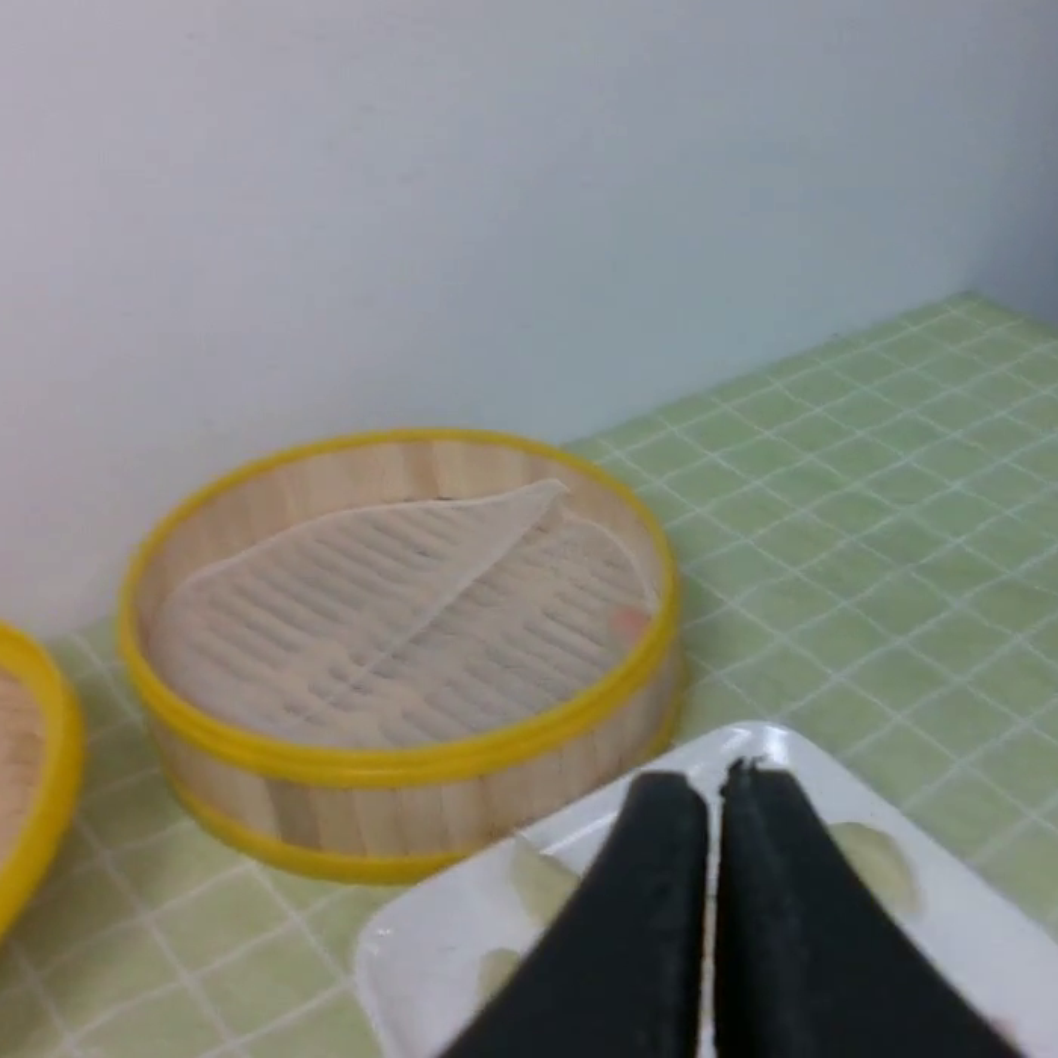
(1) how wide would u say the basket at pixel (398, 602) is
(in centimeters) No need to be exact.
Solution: roughly 25 centimeters
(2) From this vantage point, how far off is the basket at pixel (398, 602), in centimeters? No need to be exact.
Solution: roughly 69 centimeters
